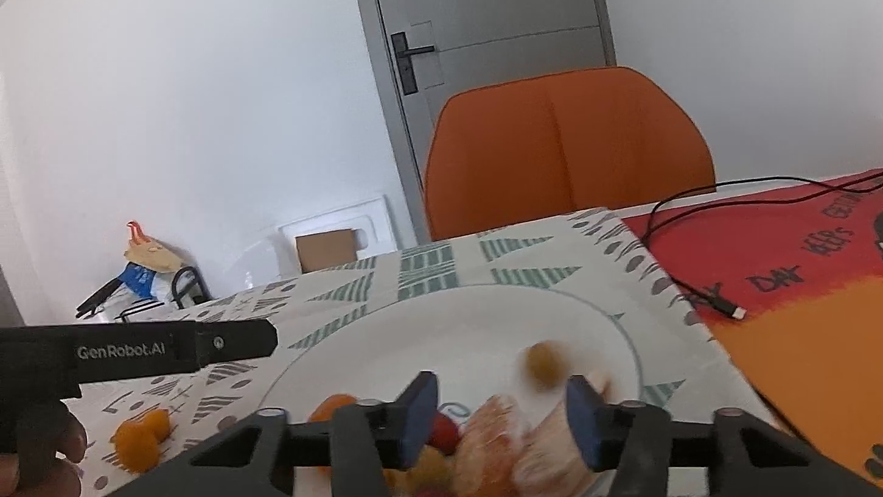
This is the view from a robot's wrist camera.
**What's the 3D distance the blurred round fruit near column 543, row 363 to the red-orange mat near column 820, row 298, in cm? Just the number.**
21.8

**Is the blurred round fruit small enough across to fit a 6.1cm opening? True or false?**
True

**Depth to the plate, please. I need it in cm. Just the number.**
29.6

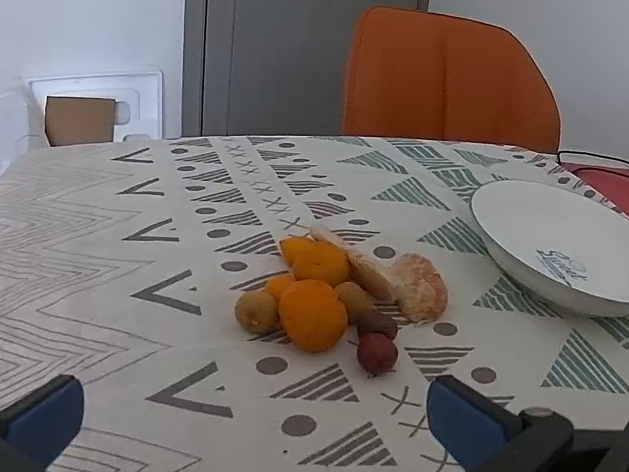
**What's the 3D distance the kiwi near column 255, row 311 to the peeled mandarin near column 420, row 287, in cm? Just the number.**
12.2

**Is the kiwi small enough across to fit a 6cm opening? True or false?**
True

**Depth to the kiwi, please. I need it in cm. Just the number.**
31.1

